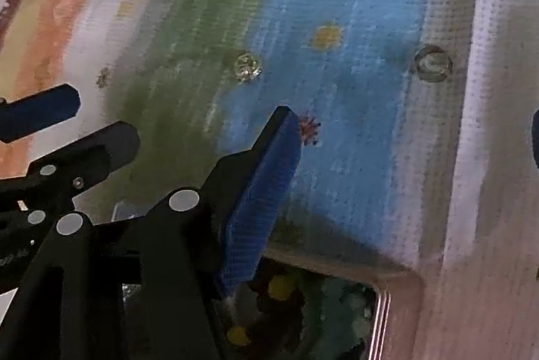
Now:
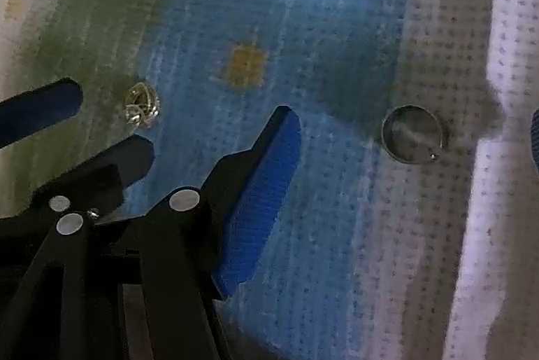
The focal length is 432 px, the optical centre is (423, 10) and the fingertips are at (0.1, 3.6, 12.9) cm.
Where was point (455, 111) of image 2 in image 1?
[456, 51]
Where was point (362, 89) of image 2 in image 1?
[401, 44]
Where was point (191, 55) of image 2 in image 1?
[287, 34]
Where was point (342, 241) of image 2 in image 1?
[387, 133]
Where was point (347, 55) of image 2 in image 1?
[393, 25]
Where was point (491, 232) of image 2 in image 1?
[479, 120]
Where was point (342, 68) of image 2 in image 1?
[390, 33]
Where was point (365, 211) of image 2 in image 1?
[401, 113]
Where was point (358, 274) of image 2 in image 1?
[395, 156]
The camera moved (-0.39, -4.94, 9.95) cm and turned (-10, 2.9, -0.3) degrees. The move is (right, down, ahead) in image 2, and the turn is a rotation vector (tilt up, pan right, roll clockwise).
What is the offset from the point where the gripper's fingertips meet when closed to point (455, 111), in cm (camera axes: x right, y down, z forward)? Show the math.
Match in image 1: (456, 51)
Lens distortion: small
Without the rotation = (456, 51) rotated by (10, -2.9, 0.3) degrees = (434, -25)
Parallax in y = -25 - 111 = -136 px
Pixels from centre = -25 - 10 = -35 px
Depth = (focal length · move down - pixels from centre · move ahead) / parallax = (432 · (-4.94) - (-35) · 9.95) / (-136) = (-2134.08 - (-348.25)) / (-136) = -1785.83 / (-136) = 13.1 cm
Right of the camera = (x - centre x) · depth / focal length = (455 - 423) · 13.1 / 432 = 1.0 cm
Down from the camera = (y - centre y) · depth / focal length = (111 - 10) · 13.1 / 432 = 3.1 cm
From the fingertips = (right, down, depth) - fingertips = (1.0, 3.1, 13.1) - (0.1, 3.6, 12.9) = (0.9, -0.5, 0.2) cm
Is that point where the fingertips would close? yes
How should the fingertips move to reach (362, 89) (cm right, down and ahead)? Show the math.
Match in image 1: (401, 44)
Lens distortion: small
Without the rotation = (401, 44) rotated by (10, -2.9, 0.3) degrees = (379, -32)
Parallax in y = -32 - 89 = -121 px
Pixels from centre = -32 - 10 = -42 px
Depth = (focal length · move down - pixels from centre · move ahead) / parallax = (432 · (-4.94) - (-42) · 9.95) / (-121) = (-2134.08 - (-417.9)) / (-121) = -1716.18 / (-121) = 14.2 cm
Right of the camera = (x - centre x) · depth / focal length = (362 - 423) · 14.2 / 432 = -2.0 cm
Down from the camera = (y - centre y) · depth / focal length = (89 - 10) · 14.2 / 432 = 2.6 cm
From the fingertips = (right, down, depth) - fingertips = (-2.0, 2.6, 14.2) - (0.1, 3.6, 12.9) = (-2.1, -1.0, 1.3) cm
Is that point where the fingertips would close? maybe
